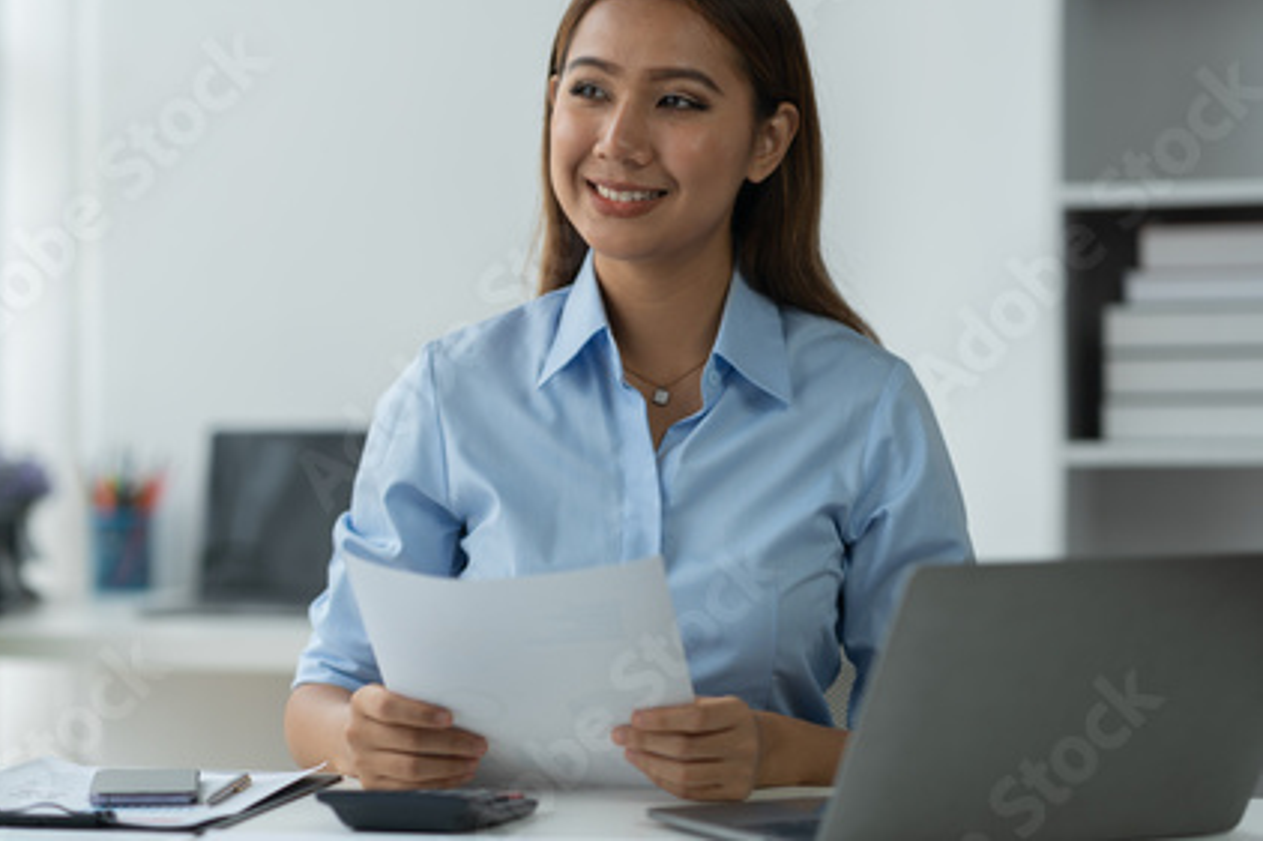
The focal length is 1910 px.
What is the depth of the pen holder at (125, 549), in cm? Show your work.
Endpoints: (121, 506), (121, 591)
Real size ~ 15.5 cm
Apparent size = 591 - 506 = 85 px
Distance from the camera = focal length * real size / apparent size = 1910 * 15.5 / 85 = 348.3 cm
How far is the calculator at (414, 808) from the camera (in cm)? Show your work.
Endpoints: (318, 801), (538, 804)
Real size ~ 15.5 cm
Apparent size = sqrt((538 - 318)**2 + (804 - 801)**2) = 220 px
Distance from the camera = focal length * real size / apparent size = 1910 * 15.5 / 220 = 134.6 cm
